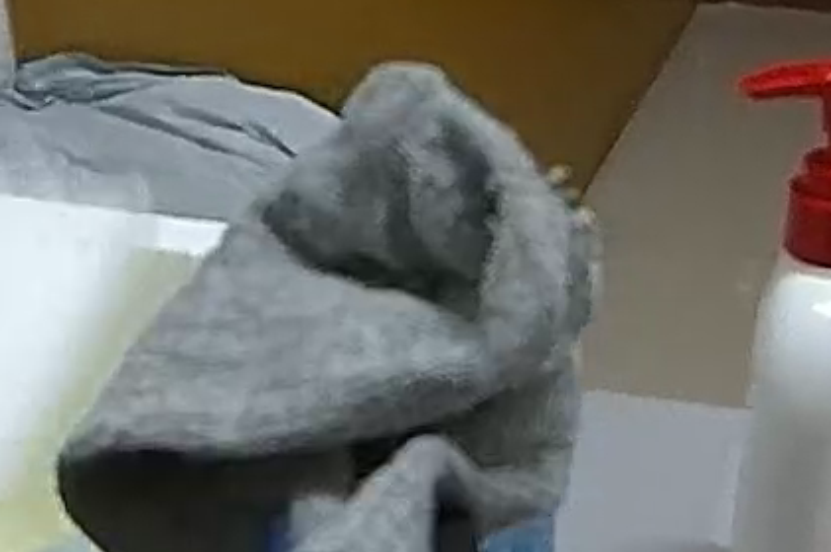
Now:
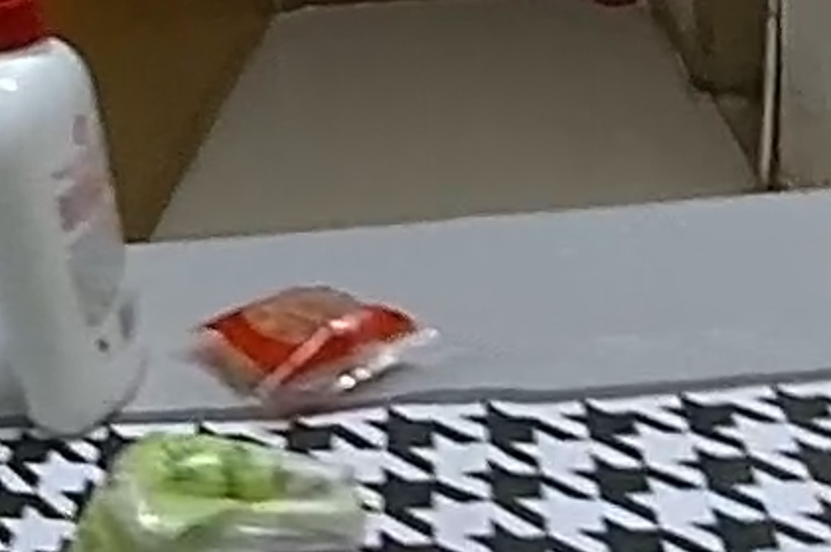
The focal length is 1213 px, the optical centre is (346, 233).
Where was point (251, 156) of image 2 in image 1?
[665, 156]
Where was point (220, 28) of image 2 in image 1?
[652, 16]
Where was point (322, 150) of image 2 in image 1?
[745, 166]
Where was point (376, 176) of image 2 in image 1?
hidden
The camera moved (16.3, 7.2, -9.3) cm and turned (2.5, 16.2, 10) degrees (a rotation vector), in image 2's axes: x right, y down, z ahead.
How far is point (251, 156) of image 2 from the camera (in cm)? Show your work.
Same point in image 1: (665, 156)
Lens distortion: too large to triangulate
Depth ≈ 284.3 cm
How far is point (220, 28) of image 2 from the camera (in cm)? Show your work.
Same point in image 1: (652, 16)
Lens distortion: too large to triangulate
Depth ≈ 323.7 cm
